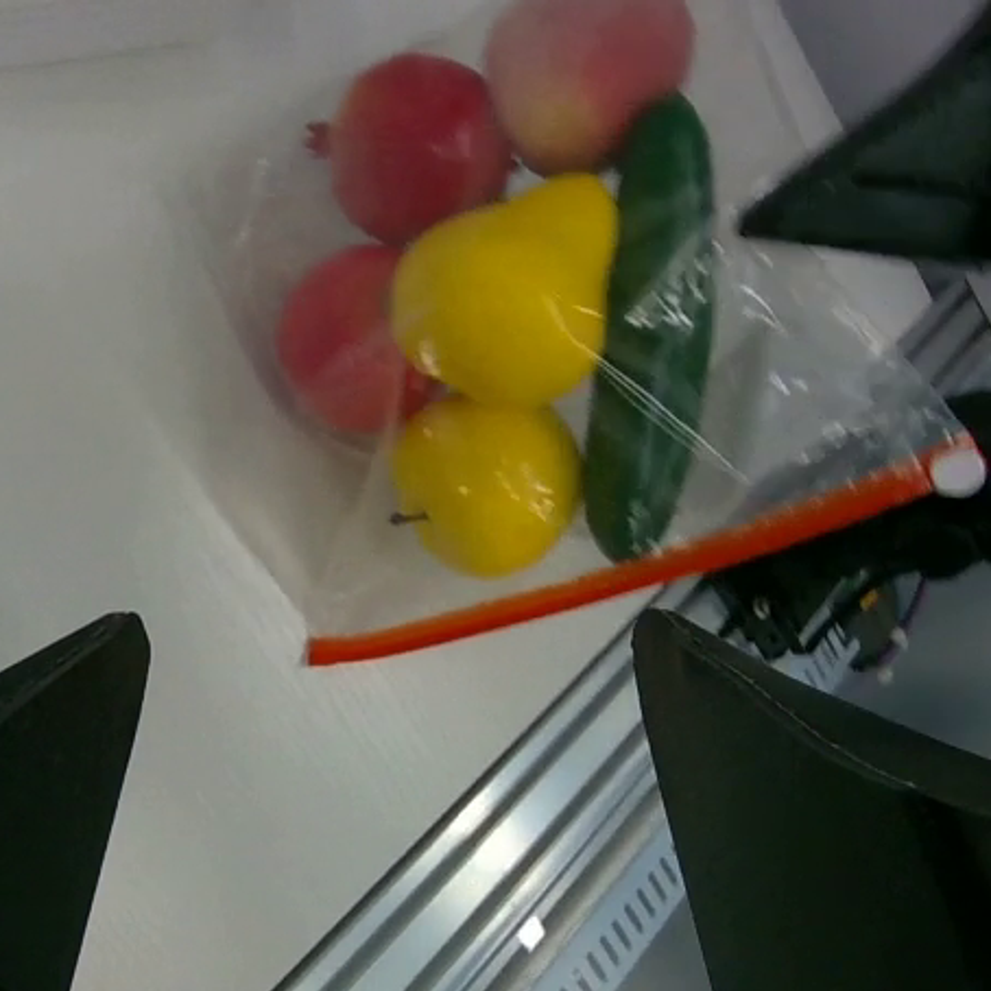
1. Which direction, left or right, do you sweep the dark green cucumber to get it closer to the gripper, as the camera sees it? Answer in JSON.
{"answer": "left"}
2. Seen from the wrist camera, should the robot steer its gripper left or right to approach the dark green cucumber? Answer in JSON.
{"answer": "right"}
